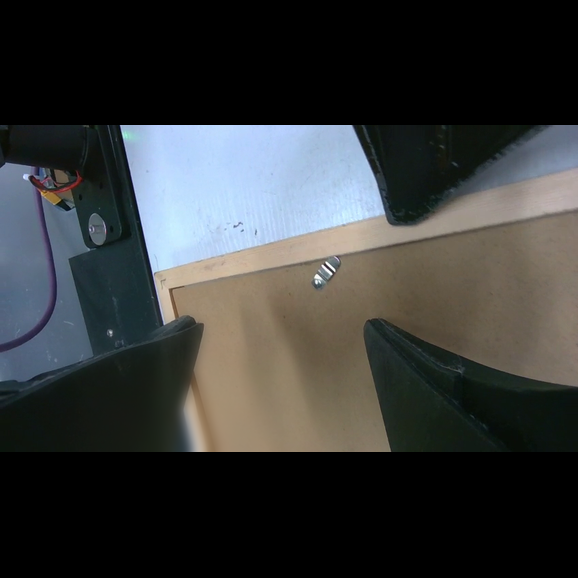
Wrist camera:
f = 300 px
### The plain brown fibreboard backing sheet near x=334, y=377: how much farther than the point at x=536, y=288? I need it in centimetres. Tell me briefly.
5.6 centimetres behind.

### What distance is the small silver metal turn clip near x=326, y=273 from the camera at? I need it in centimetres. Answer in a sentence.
I'd estimate 16.8 centimetres.

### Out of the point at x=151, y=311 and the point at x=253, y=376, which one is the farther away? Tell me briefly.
Looks like the point at x=151, y=311.

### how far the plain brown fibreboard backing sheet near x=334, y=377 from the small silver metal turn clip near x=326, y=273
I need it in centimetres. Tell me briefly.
Roughly 6.4 centimetres.

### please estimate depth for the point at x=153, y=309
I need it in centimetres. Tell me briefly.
27.3 centimetres or so.

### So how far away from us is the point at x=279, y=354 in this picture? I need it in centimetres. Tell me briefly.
About 19.7 centimetres.

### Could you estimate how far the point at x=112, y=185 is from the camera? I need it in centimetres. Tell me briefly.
Depth: 26.0 centimetres.

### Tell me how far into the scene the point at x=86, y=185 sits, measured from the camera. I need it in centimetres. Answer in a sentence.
The camera is 27.9 centimetres from the point at x=86, y=185.

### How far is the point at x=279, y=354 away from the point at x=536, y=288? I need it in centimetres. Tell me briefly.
Somewhere around 13.9 centimetres.

